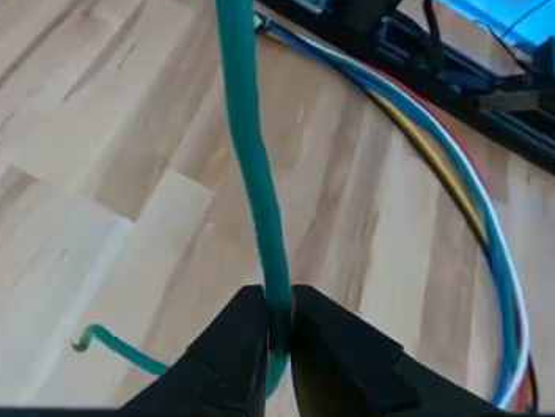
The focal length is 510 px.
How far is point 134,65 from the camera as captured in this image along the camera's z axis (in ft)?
1.289

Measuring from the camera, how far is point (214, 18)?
1.503 feet

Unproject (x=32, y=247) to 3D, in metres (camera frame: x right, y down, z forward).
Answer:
(-0.148, 0.024, 0.291)

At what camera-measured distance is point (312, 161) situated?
1.396 feet

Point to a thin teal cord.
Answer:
(247, 121)

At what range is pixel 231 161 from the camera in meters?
0.389

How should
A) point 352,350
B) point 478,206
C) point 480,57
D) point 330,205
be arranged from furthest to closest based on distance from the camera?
point 480,57
point 478,206
point 330,205
point 352,350

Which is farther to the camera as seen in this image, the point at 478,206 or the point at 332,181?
the point at 478,206

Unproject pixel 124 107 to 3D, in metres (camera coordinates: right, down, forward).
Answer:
(-0.114, -0.075, 0.369)

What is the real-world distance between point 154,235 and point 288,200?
11.2 centimetres

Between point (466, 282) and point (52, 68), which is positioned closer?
point (52, 68)

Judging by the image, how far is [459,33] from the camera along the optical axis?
0.606 m

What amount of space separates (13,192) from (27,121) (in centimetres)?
5.6

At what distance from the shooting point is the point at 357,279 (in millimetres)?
387

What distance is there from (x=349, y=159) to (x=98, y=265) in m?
0.235

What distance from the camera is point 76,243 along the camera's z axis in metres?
0.305

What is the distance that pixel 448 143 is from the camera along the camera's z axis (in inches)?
19.69

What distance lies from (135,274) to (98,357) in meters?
0.057
